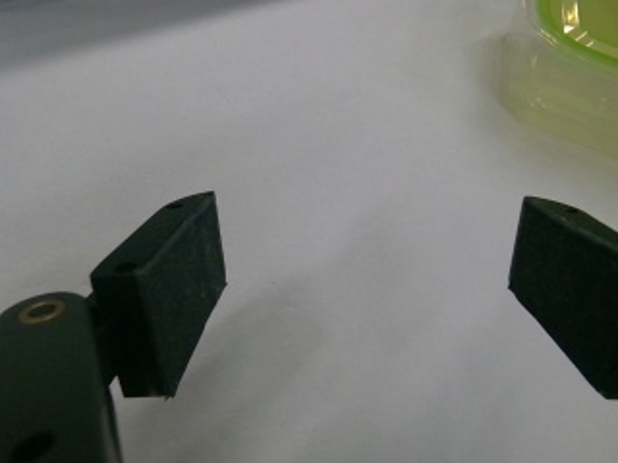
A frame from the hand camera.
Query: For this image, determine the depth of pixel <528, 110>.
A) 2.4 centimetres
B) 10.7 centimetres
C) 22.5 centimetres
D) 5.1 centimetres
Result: C
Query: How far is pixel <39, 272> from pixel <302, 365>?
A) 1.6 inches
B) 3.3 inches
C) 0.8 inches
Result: B
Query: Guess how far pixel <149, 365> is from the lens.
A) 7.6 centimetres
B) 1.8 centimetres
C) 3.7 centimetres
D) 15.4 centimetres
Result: A
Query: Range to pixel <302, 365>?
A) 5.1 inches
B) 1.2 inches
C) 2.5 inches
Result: A
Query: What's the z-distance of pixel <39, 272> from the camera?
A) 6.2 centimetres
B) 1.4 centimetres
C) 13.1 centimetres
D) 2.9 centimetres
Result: C
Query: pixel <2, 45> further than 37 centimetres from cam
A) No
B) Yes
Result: A
